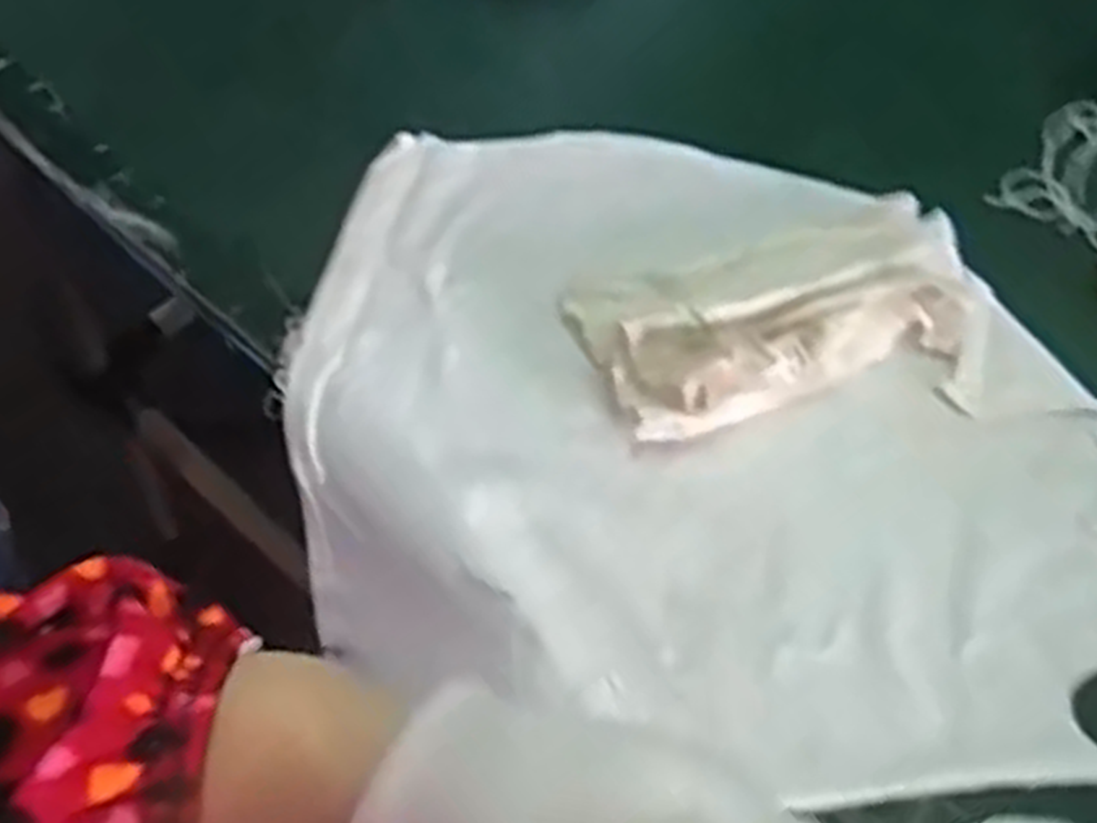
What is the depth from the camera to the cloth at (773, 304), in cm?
52.9
